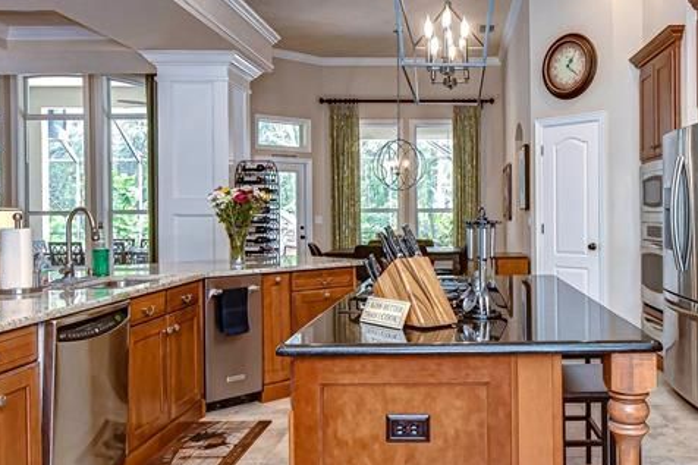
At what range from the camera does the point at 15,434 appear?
268cm

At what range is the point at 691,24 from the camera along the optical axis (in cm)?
406

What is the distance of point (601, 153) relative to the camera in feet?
17.0

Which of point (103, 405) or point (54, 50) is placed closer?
point (103, 405)

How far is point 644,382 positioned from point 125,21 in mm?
4654

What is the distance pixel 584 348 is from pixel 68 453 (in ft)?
7.30

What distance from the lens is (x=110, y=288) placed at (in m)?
3.62

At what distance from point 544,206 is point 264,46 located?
3.32 metres

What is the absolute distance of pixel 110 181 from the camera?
939 cm

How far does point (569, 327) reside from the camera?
1937mm

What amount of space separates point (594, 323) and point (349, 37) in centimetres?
722

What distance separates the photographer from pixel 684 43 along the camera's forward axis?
13.3 ft

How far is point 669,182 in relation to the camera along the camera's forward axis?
380 centimetres

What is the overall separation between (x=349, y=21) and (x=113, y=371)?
5.58 meters

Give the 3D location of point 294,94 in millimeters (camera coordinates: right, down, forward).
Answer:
(-707, -1975, 9671)

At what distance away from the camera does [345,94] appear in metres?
9.82

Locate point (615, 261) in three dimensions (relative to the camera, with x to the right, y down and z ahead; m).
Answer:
(2.15, 0.23, 5.16)

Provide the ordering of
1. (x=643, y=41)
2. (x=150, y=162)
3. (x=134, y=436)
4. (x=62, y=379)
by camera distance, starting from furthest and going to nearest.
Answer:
(x=150, y=162) → (x=643, y=41) → (x=134, y=436) → (x=62, y=379)

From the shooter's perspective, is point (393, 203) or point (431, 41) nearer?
point (431, 41)

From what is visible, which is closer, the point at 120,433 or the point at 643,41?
the point at 120,433

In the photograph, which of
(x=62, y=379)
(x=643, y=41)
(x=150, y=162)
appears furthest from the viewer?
(x=150, y=162)

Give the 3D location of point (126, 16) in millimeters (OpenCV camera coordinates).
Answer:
(-1542, -1565, 5068)

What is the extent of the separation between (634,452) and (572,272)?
3879 millimetres
